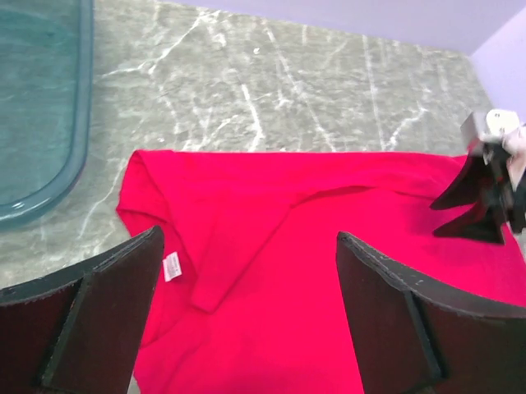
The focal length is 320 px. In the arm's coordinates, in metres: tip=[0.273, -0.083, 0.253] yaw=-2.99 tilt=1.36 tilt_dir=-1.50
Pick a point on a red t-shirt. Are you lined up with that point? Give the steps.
Red t-shirt: pixel (251, 320)
Going straight down, the gripper lands at: (182, 306)
Error right in the image: about 0.080 m
Error up in the image: about -0.010 m
Image right, in the arm's axes = (cos(yaw), sin(yaw)) = (cos(-2.99), sin(-2.99)) = (-0.989, -0.151)
Image up, in the arm's axes = (-sin(yaw), cos(yaw)) = (0.151, -0.989)
Move = error right * image right + error up * image up = 0.080 * (-0.989, -0.151) + (-0.010) * (0.151, -0.989) = (-0.081, -0.002) m
Goal = tip + move = (0.273, -0.083) + (-0.081, -0.002) = (0.192, -0.085) m
Length of the move = sqrt((-0.081)^2 + (-0.002)^2) = 0.081 m
Lined up (within 0.02 m)? 0.081 >= 0.02, so no
